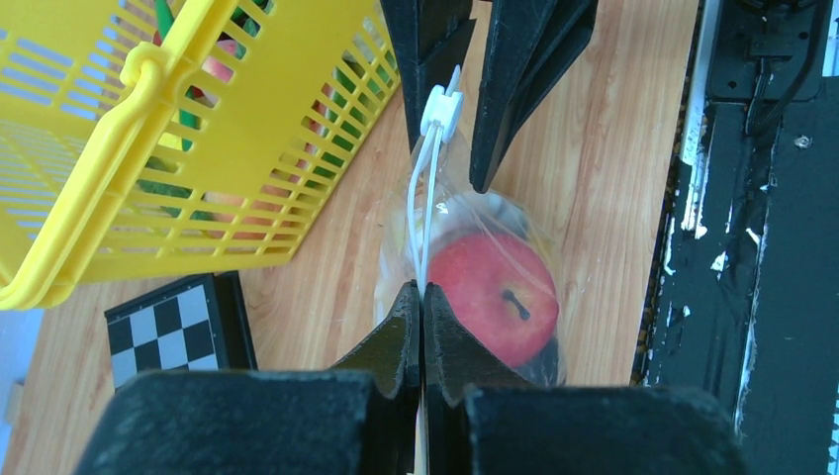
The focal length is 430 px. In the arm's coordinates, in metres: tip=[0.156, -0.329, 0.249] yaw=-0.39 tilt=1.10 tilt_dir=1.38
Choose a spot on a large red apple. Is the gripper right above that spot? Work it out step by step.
Large red apple: pixel (488, 269)
Where the gripper would land: (471, 298)
Error right in the image: about 0.007 m
Error up in the image: about 0.015 m
Image right, in the arm's axes = (cos(yaw), sin(yaw)) = (cos(-0.39), sin(-0.39)) = (0.925, -0.380)
Image up, in the arm's axes = (-sin(yaw), cos(yaw)) = (0.380, 0.925)
Move = error right * image right + error up * image up = 0.007 * (0.925, -0.380) + 0.015 * (0.380, 0.925) = (0.012, 0.011) m
Goal = tip + move = (0.156, -0.329) + (0.012, 0.011) = (0.168, -0.318) m
Distance to move = sqrt(0.012^2 + 0.011^2) = 0.016 m
Lined up (within 0.02 m)? 0.016 < 0.02, so yes
